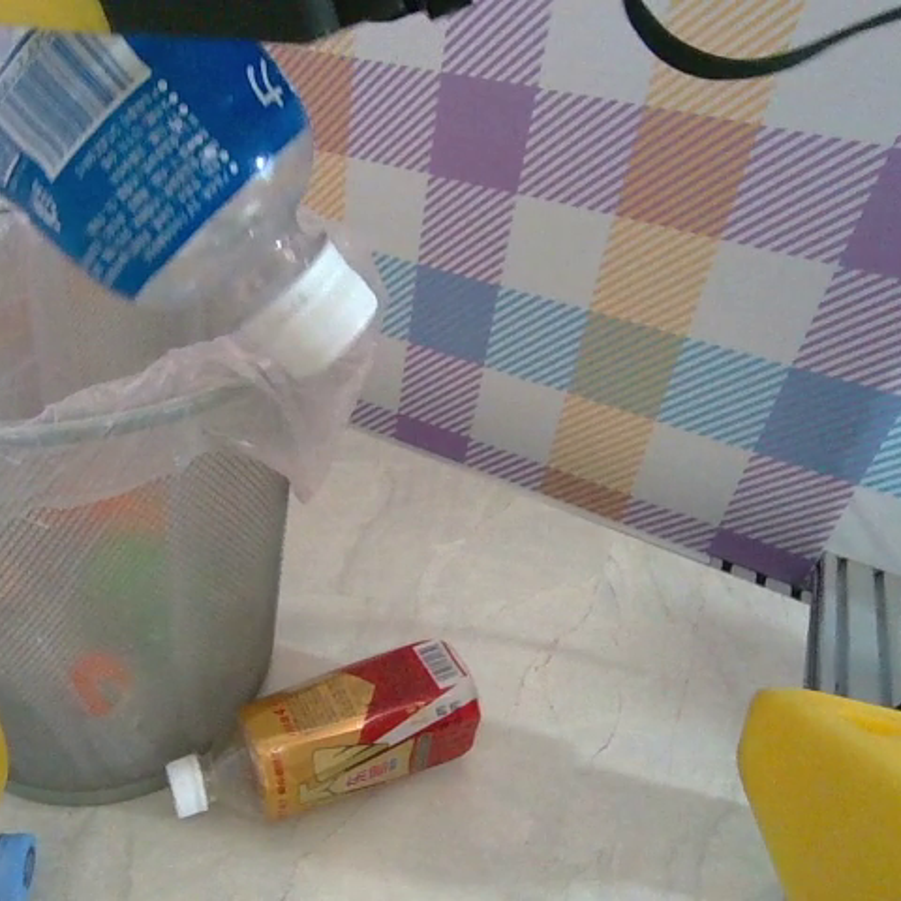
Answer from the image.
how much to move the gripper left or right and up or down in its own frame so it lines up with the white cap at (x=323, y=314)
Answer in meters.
0.010 meters to the left, then 0.025 meters up
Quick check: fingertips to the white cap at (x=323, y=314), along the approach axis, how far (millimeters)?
104 millimeters
